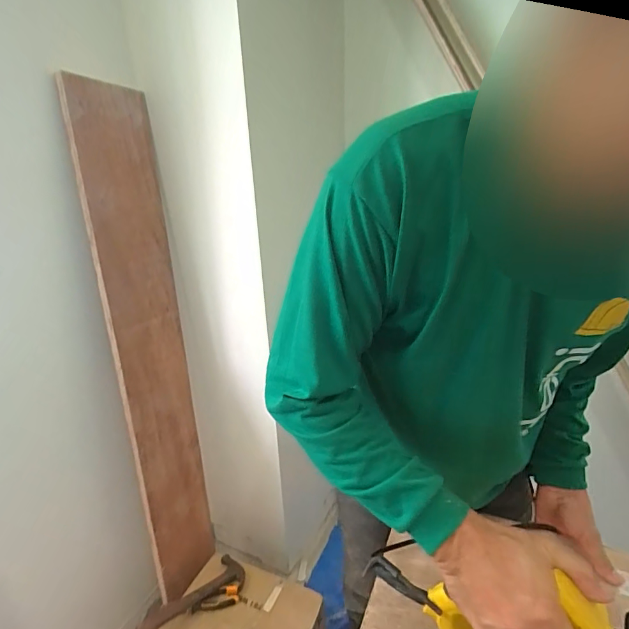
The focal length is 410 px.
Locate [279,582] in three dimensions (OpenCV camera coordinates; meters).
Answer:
(-0.103, 0.791, 1.216)

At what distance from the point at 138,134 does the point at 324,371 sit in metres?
0.891

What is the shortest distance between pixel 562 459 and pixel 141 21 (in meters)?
1.345

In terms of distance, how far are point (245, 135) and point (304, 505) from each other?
4.599 ft

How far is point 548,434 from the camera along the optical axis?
0.663 metres

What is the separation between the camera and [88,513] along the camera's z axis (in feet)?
3.168

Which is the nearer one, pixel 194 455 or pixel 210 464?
pixel 194 455

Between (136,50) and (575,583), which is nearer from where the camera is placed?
(575,583)

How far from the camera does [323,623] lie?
1.281 m

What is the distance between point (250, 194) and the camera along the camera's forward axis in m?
1.084

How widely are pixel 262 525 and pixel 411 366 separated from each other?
1.290 m

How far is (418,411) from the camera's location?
0.519 metres

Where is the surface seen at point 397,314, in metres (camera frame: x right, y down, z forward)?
(0.089, 0.000, 0.440)

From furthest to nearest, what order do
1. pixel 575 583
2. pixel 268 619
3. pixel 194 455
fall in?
pixel 194 455, pixel 268 619, pixel 575 583

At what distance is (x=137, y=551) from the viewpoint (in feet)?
3.636

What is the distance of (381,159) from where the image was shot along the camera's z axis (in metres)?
0.368

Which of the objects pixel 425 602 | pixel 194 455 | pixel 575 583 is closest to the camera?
pixel 575 583

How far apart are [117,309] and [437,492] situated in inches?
33.57

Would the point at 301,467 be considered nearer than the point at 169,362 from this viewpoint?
No

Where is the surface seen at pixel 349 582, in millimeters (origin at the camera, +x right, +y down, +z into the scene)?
(77, 580, 894)

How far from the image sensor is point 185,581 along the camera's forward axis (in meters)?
1.272

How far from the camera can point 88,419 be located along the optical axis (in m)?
0.954

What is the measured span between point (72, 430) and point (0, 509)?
18.5cm
